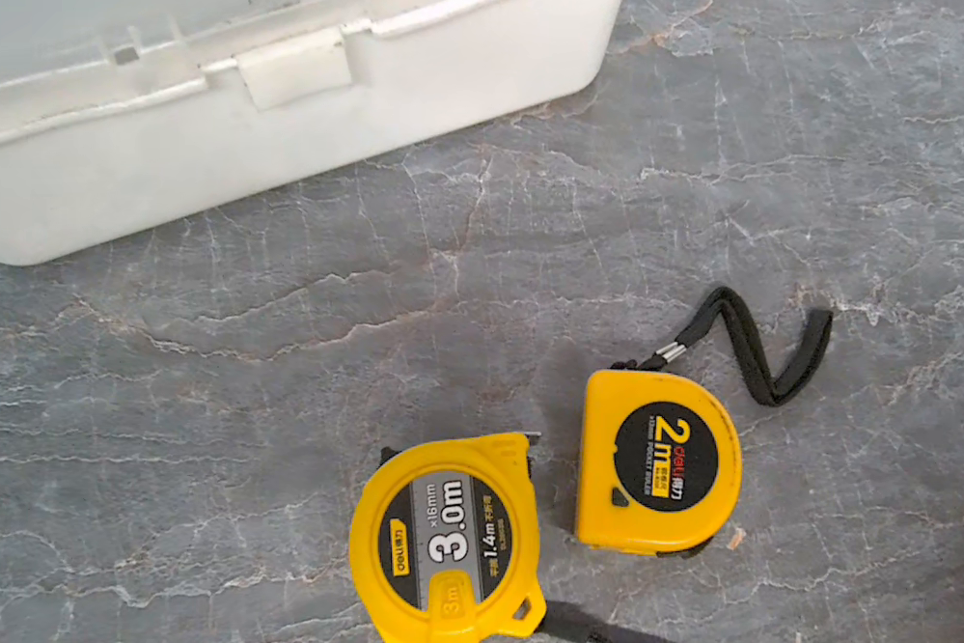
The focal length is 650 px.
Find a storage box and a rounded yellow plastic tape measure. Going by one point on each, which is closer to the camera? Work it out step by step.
Storage box: at (71, 47), depth ≈ 16.6 cm
Rounded yellow plastic tape measure: at (445, 518), depth ≈ 19.7 cm
Comparison: 16.6 < 19.7
Closer to the camera: storage box
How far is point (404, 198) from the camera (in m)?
0.257
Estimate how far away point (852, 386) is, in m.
0.256
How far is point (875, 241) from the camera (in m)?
0.274
